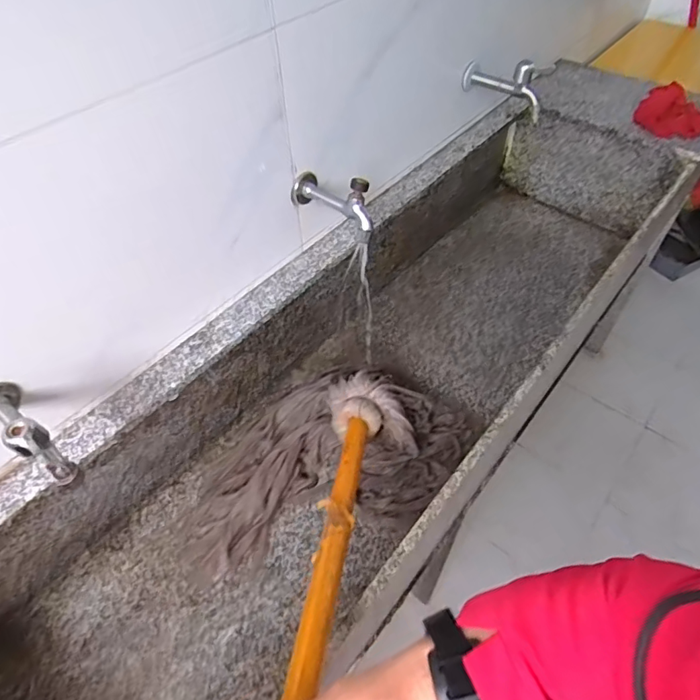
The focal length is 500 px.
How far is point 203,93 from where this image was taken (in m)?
0.546

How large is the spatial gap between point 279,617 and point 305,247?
526 mm

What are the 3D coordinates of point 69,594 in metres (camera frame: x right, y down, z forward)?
(-0.381, 0.331, 0.673)

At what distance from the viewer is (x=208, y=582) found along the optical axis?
2.233ft

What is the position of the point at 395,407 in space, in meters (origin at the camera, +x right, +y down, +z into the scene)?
(0.065, 0.082, 0.710)

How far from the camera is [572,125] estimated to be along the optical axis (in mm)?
1030

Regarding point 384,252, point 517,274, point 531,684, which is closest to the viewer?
point 531,684

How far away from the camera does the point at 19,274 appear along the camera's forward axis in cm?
48.1

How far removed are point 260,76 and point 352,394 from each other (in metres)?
0.414

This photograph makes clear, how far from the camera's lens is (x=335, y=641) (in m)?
0.458

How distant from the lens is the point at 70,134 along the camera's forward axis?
0.473 m

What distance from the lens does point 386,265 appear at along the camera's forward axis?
0.983 metres

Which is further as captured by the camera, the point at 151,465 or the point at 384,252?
the point at 384,252

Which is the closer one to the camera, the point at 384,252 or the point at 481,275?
the point at 384,252

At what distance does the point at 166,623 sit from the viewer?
651 mm

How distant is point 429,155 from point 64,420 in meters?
0.750

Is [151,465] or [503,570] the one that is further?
[503,570]

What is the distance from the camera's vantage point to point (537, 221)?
1146mm

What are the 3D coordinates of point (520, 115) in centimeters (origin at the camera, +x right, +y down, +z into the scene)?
(37.3, -51.4, 108.9)

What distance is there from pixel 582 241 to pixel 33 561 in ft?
3.775

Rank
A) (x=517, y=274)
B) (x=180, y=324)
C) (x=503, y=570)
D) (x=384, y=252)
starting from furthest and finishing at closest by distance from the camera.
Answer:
(x=503, y=570) → (x=517, y=274) → (x=384, y=252) → (x=180, y=324)

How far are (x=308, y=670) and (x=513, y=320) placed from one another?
744 mm

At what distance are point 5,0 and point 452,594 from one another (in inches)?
52.28
